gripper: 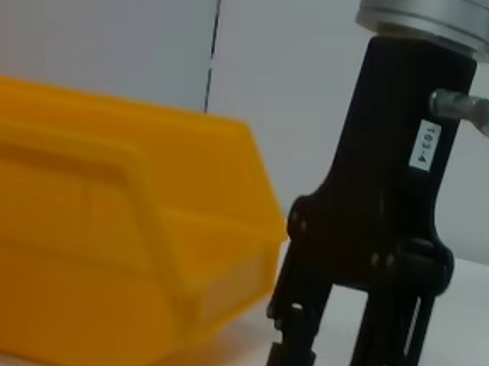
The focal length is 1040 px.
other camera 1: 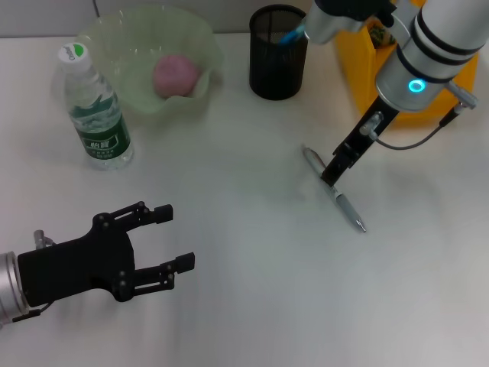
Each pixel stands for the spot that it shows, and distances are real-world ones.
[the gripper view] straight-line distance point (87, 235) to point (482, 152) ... 0.44m
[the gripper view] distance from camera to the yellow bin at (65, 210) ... 0.50m
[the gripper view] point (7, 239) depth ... 0.52m
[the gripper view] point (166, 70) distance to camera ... 0.88m
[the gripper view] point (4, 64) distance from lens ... 0.69m
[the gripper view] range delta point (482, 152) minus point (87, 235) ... 0.35m
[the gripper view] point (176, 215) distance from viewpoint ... 0.62m
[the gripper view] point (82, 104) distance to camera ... 0.63m
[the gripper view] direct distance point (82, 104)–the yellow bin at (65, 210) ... 0.15m
